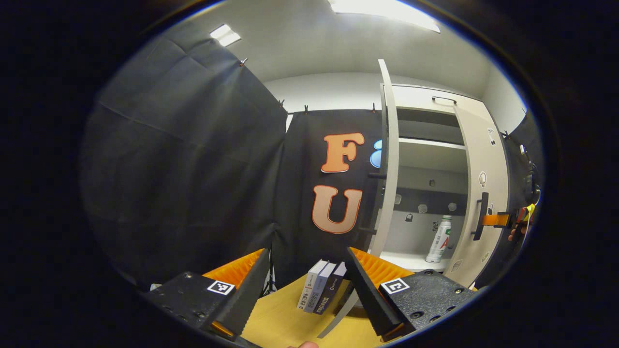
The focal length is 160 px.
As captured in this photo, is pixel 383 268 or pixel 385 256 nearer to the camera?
pixel 383 268

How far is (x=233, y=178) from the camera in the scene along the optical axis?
0.65 metres

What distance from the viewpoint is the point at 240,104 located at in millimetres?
627

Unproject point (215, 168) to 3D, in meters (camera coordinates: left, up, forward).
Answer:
(0.380, 0.036, 0.550)

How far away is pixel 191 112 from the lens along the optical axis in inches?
15.56

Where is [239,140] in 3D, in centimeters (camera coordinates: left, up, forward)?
(32.7, 18.9, 66.1)

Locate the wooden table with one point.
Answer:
(285,319)

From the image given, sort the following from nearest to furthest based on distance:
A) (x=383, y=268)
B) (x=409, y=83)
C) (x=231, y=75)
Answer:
1. (x=383, y=268)
2. (x=231, y=75)
3. (x=409, y=83)

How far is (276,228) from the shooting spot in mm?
912

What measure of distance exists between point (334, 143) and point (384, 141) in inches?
22.54

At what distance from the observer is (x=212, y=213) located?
0.53m

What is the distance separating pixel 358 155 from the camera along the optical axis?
0.91m

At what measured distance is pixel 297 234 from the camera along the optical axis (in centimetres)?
95.7

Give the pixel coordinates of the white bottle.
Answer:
[439,239]

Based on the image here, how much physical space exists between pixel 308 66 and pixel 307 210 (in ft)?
7.66

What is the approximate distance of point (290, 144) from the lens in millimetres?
1052

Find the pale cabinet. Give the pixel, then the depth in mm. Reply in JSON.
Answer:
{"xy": [425, 159], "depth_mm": 490}

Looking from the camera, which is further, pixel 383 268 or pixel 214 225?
pixel 214 225

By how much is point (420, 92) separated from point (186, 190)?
3.259ft

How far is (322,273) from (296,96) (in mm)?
2273
